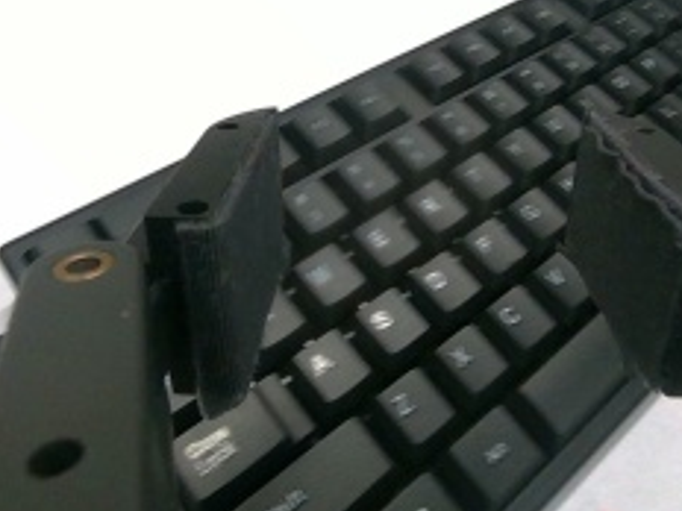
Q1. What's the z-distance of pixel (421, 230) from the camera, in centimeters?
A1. 17.4 cm, roughly.

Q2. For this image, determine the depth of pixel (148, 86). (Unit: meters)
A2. 0.215 m.

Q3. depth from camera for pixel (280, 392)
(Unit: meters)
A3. Looks like 0.146 m.

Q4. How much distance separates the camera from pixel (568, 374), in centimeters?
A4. Around 15.7 cm.

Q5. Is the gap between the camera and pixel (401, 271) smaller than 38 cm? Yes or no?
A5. Yes.

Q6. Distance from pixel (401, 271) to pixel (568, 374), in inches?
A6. Straight line: 1.9 in.

